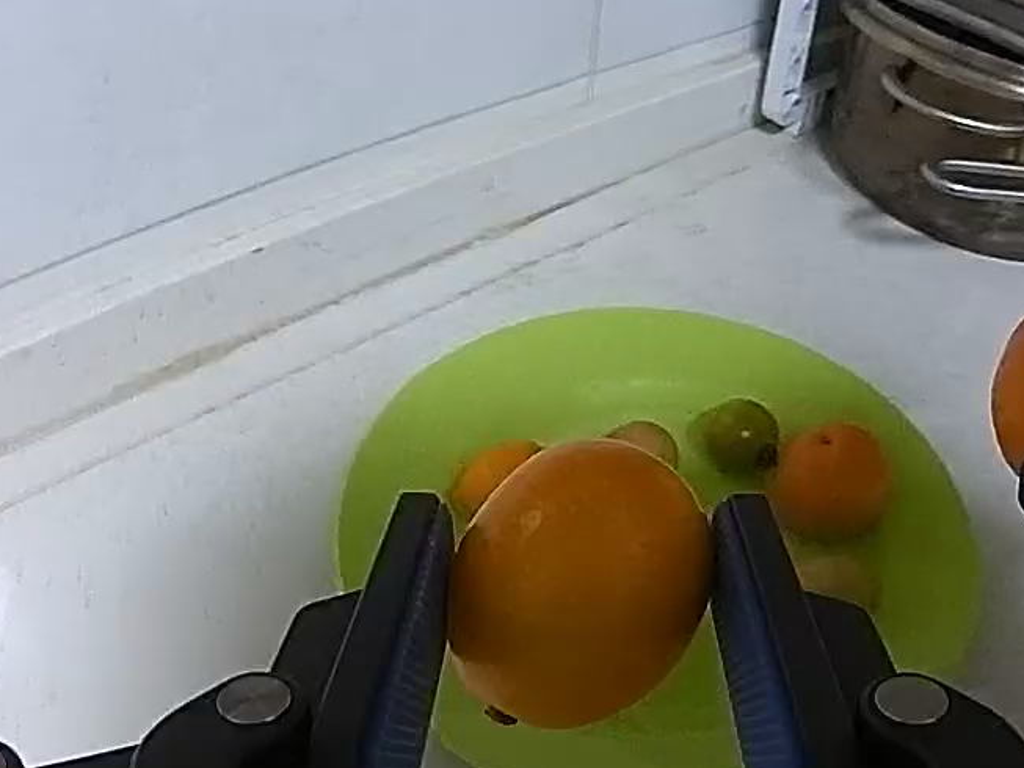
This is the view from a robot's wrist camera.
Is the smooth orange seen at [587, 565] narrow enough to fit between fingers that open to 0.05m? Answer: Yes.
Seen from the camera, does the green plate seen at [570, 373] have to move closer or farther to get over to the smooth orange seen at [587, 565]? Answer: Closer.
